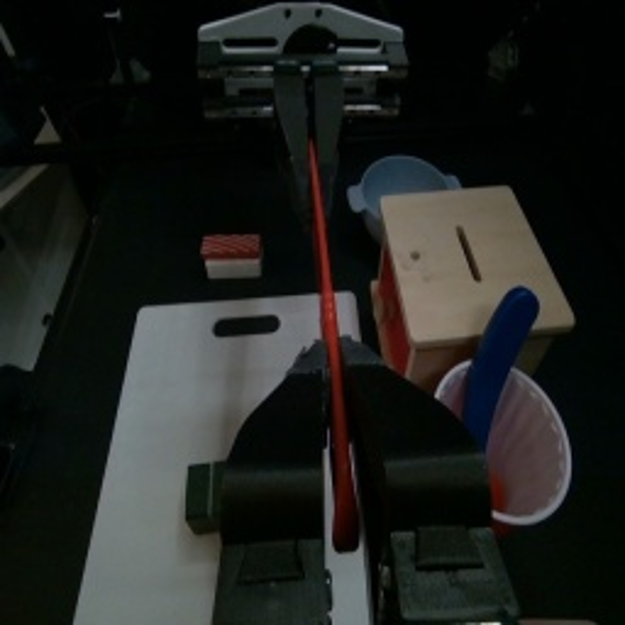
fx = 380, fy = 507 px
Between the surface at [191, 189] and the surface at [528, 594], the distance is 53.8 cm.
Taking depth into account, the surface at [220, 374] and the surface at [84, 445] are 14.1 cm apart.
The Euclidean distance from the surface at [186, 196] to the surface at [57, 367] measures 24.1 cm.
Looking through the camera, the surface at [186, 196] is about 55.5 cm away.
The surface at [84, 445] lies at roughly 37.5 cm from the camera.
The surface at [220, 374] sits 41.6 cm from the camera.
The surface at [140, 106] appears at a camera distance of 66.2 cm.
